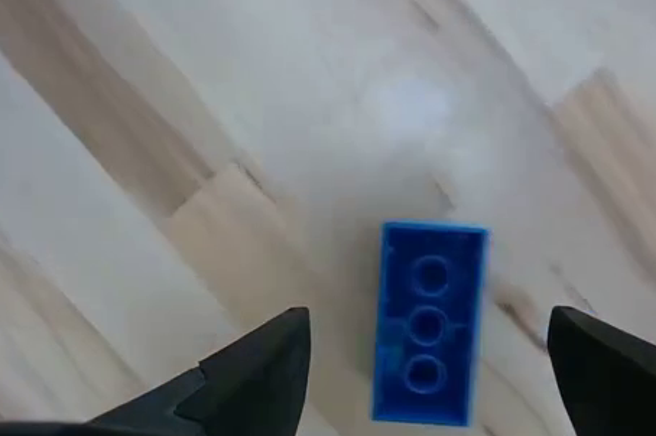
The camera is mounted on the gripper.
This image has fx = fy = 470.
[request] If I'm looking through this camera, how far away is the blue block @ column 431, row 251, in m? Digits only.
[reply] 0.144
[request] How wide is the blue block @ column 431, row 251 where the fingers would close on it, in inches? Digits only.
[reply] 1.2
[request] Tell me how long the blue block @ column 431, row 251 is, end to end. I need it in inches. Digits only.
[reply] 2.5
